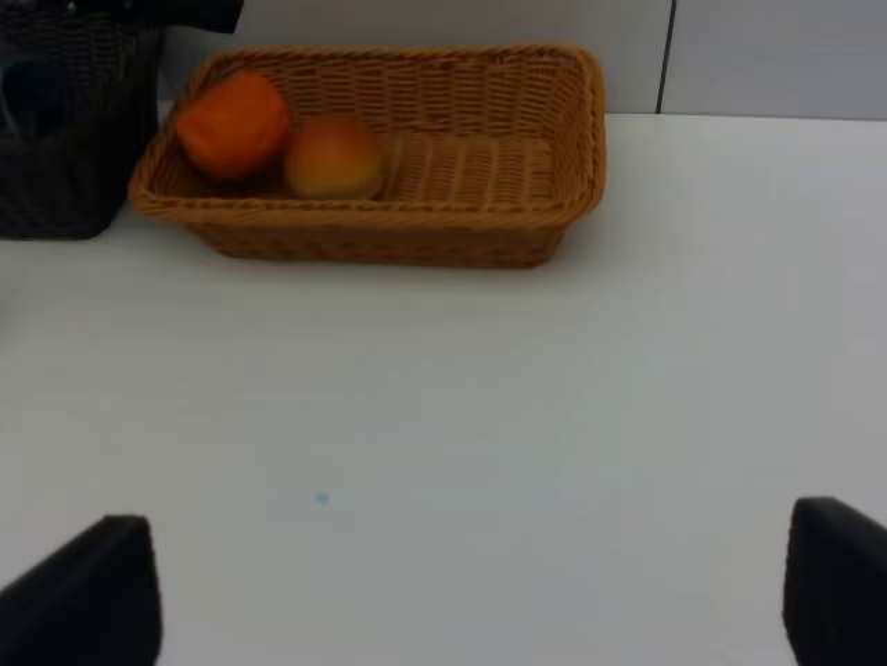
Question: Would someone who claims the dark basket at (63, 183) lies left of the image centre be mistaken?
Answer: no

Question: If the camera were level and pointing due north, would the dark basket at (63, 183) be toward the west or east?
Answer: west

